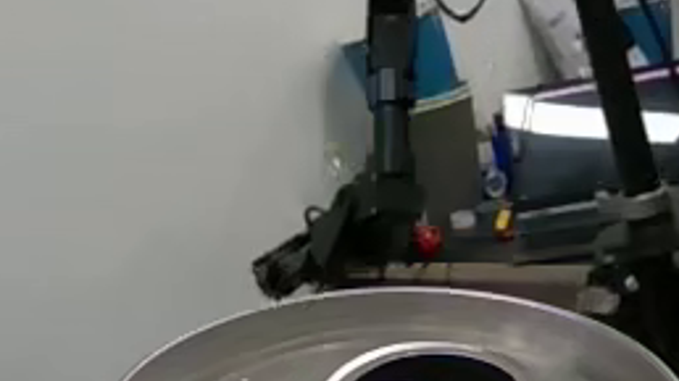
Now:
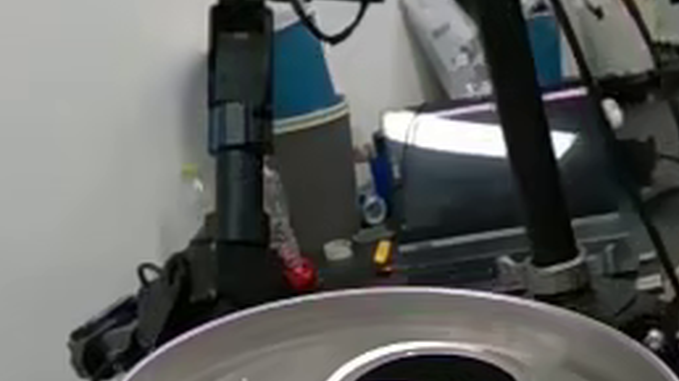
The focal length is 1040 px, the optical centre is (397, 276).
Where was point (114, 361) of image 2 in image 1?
[292, 275]
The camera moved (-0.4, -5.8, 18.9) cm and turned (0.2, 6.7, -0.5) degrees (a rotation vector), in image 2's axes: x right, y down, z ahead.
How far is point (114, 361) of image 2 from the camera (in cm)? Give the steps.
In image 1: (292, 275)
Lens distortion: small
Without the rotation = (292, 275) rotated by (-0.2, -6.7, 0.5) degrees = (167, 277)
Disparity in y = 277 - 361 = -84 px
Pixels from centre = 277 - 276 = 1 px
Depth = (focal length × move down - pixels from centre × move ahead) / disparity = (1040 × (-5.8) - 1 × 18.9) / (-84) = (-6032 - 18.9) / (-84) = -6050.9 / (-84) = 72.0 cm
